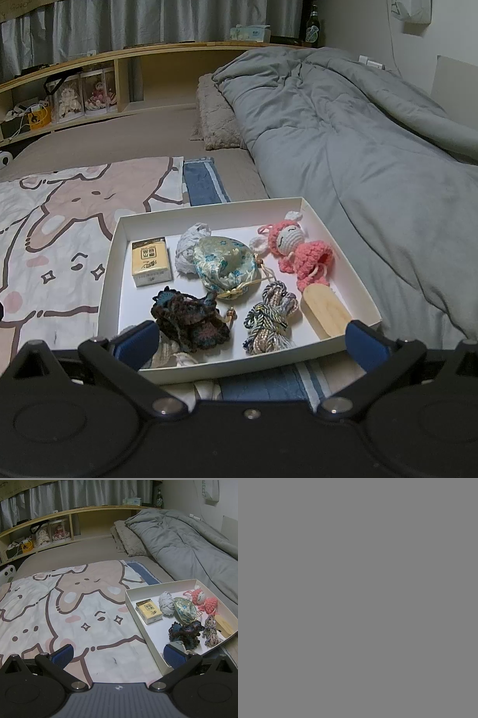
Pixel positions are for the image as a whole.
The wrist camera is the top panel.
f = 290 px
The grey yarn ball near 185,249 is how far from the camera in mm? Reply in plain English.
Close to 402 millimeters.

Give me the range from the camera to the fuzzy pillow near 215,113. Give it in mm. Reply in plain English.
The fuzzy pillow near 215,113 sits about 889 millimeters away.

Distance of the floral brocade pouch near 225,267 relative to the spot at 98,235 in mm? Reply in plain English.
Roughly 284 millimeters in a straight line.

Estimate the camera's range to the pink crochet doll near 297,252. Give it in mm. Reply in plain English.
Roughly 409 millimeters from the viewpoint.

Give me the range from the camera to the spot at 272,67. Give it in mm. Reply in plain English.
Approximately 807 millimeters.

